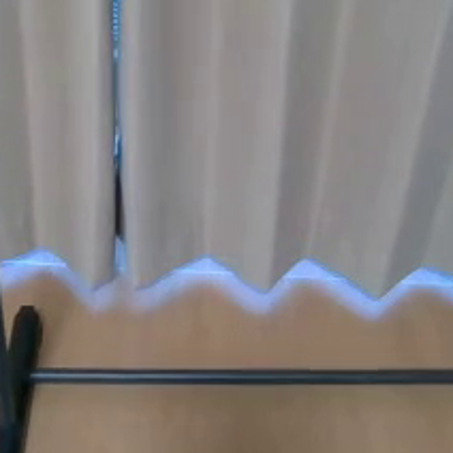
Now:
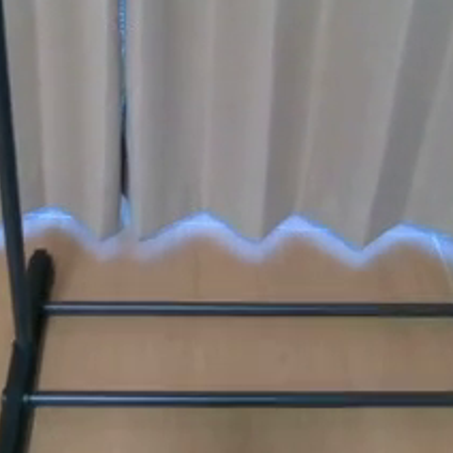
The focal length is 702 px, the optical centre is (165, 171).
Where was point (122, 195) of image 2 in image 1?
[117, 236]
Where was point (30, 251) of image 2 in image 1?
[14, 305]
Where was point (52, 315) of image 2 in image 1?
[37, 386]
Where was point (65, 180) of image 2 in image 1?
[54, 218]
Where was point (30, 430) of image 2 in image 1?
out of view
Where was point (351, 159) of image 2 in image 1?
[370, 208]
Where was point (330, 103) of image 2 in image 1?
[347, 147]
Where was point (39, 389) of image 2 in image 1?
out of view
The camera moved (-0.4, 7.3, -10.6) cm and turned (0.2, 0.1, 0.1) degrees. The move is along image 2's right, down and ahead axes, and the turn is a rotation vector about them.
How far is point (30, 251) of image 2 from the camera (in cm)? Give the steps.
Same point in image 1: (14, 305)
Lens distortion: small
With the camera's turn undone = (14, 305) rotated by (-0.2, -0.1, -0.1) degrees = (13, 308)
Parallax in y = 308 − 251 = 57 px
Pixels from centre = 308 − 171 = 137 px
Depth = (focal length × move down − pixels from centre × move ahead) ÷ parallax = (702 × 7.3 − 137 × (-10.6)) ÷ 57 = (5124.6 − (-1452.2)) ÷ 57 = 6576.8 ÷ 57 = 115.4 cm
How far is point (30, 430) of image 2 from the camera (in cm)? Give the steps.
Same point in image 1: out of view, so can't triangulate
Depth by eye ≈ 87.7 cm
